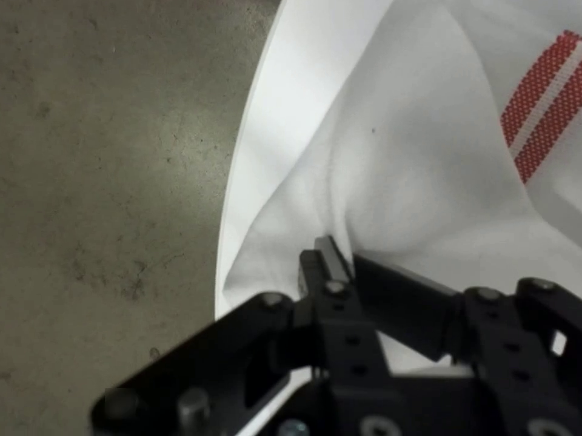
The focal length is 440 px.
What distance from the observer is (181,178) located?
40.52 inches

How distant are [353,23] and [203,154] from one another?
837 millimetres

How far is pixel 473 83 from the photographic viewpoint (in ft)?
0.563

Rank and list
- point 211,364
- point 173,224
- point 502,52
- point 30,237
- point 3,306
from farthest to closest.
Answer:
point 3,306
point 30,237
point 173,224
point 502,52
point 211,364

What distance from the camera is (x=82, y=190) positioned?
1.086 metres

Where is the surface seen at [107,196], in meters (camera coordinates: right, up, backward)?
(-0.459, 0.054, -1.079)

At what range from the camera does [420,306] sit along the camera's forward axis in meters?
0.135

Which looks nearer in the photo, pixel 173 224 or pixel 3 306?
pixel 173 224

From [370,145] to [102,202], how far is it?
104.4 centimetres

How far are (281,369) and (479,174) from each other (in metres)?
0.110

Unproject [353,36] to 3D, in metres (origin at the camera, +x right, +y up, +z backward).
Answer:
(0.027, 0.081, -0.201)

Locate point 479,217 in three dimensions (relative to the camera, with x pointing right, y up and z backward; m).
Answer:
(0.073, 0.000, -0.178)

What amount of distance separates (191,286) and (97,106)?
492 millimetres

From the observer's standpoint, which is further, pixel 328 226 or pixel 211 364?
pixel 328 226

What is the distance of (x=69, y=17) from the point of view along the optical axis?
966 millimetres

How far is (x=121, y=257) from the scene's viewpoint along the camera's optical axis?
1124mm

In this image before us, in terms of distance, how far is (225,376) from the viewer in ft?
0.319

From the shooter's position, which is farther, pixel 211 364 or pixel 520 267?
pixel 520 267

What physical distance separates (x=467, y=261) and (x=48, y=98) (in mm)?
1117

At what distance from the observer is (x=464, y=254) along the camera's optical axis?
17.6 cm

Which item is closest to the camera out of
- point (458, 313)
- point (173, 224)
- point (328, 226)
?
point (458, 313)

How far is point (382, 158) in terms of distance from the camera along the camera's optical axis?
170 mm

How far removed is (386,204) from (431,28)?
6.9 cm
